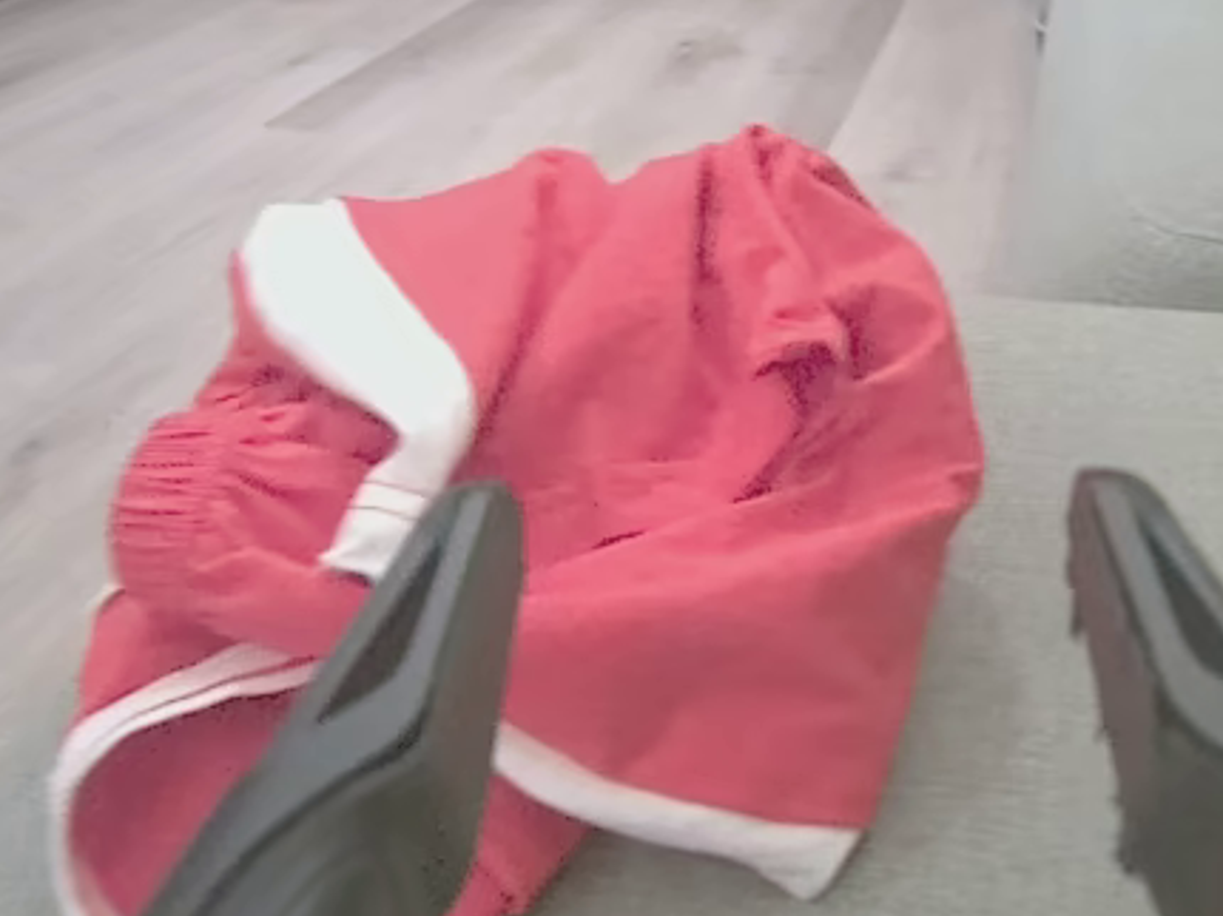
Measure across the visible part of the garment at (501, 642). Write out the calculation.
Physical span ≈ 15.0 cm
Edge pixels: (111, 517), (888, 766)
Apparent span = √((888 - 111)² + (766 - 517)²) = 816 px
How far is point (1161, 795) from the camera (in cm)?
8.1
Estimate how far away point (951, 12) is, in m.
2.411
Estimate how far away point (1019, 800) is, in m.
0.280
